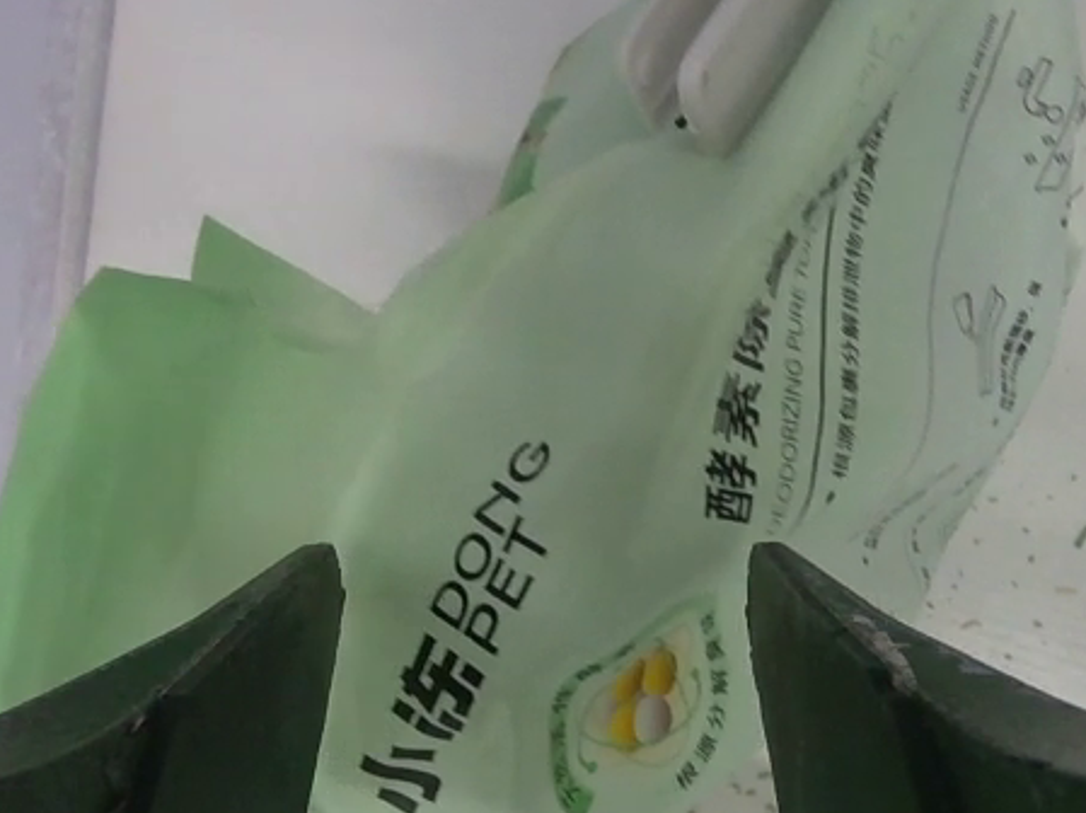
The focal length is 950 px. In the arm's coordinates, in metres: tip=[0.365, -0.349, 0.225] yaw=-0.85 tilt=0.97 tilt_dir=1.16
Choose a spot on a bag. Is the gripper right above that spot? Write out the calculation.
Bag: at (680, 359)
Spot straight below the gripper: (548, 560)
Error right in the picture: about 0.019 m
Error up in the picture: about 0.032 m
Picture right, in the arm's axes = (cos(yaw), sin(yaw)) = (cos(-0.85), sin(-0.85)) = (0.660, -0.751)
Picture up, in the arm's axes = (-sin(yaw), cos(yaw)) = (0.751, 0.660)
Move = error right * picture right + error up * picture up = 0.019 * (0.660, -0.751) + 0.032 * (0.751, 0.660) = (0.037, 0.007) m
Goal = tip + move = (0.365, -0.349) + (0.037, 0.007) = (0.402, -0.342) m
Length of the move = sqrt(0.037^2 + 0.007^2) = 0.038 m
Lined up (within 0.02 m)? 0.038 >= 0.02, so no
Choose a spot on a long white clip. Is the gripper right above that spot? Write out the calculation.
Long white clip: at (724, 25)
Spot straight below the gripper: (548, 560)
Error right in the picture: about 0.028 m
Error up in the picture: about 0.080 m
Picture right, in the arm's axes = (cos(yaw), sin(yaw)) = (cos(-0.85), sin(-0.85)) = (0.660, -0.751)
Picture up, in the arm's axes = (-sin(yaw), cos(yaw)) = (0.751, 0.660)
Move = error right * picture right + error up * picture up = 0.028 * (0.660, -0.751) + 0.080 * (0.751, 0.660) = (0.079, 0.032) m
Goal = tip + move = (0.365, -0.349) + (0.079, 0.032) = (0.444, -0.317) m
Length of the move = sqrt(0.079^2 + 0.032^2) = 0.085 m
Lined up (within 0.02 m)? 0.085 >= 0.02, so no
